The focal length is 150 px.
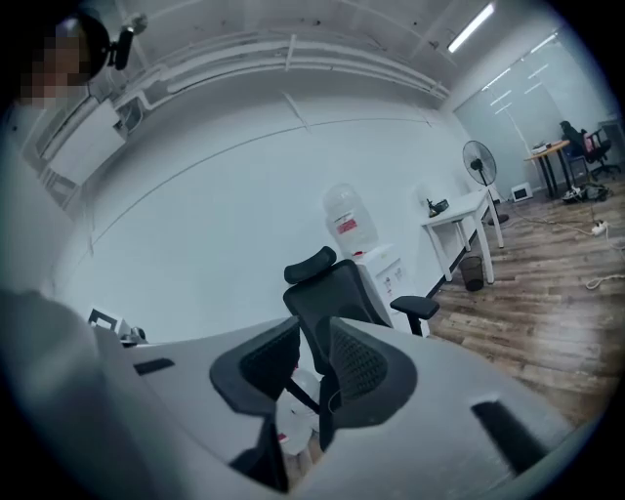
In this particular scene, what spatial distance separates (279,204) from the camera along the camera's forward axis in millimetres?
1074

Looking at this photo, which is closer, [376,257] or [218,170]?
[376,257]

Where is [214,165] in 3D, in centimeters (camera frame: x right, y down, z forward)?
(-82.5, -66.4, 99.6)

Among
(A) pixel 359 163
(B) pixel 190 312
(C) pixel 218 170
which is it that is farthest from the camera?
(A) pixel 359 163

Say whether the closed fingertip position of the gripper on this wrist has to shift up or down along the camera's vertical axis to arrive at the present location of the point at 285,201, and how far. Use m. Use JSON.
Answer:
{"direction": "up", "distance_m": 0.389}

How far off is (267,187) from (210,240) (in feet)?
1.89

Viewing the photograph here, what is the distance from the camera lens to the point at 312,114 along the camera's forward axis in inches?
49.70

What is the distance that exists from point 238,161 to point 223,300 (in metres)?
1.08

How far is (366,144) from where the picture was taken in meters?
1.35

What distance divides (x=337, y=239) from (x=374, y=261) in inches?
14.06

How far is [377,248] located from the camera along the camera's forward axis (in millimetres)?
948

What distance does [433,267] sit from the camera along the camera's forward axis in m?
1.34

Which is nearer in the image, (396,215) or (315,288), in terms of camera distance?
(315,288)

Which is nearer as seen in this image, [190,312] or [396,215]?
[190,312]

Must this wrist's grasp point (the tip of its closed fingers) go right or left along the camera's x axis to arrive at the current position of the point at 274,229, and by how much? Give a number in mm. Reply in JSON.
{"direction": "left", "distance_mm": 276}

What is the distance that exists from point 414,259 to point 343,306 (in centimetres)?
95.9

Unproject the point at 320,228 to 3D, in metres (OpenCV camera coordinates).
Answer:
(0.052, -0.136, 1.121)

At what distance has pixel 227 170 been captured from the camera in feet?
3.33

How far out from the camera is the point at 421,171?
148.7 cm

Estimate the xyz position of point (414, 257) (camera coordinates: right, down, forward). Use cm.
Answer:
(99.2, 11.5, 128.9)

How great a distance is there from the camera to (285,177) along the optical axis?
1.11 metres

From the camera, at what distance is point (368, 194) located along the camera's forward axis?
49.34 inches

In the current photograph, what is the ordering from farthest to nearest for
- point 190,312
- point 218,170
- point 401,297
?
point 218,170, point 190,312, point 401,297

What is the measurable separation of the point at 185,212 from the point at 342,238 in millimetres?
1211

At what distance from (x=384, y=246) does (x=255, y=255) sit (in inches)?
34.88

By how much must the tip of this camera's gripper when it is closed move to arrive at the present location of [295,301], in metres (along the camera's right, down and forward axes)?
(-0.114, 0.311, 0.818)

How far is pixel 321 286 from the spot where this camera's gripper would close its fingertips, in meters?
0.86
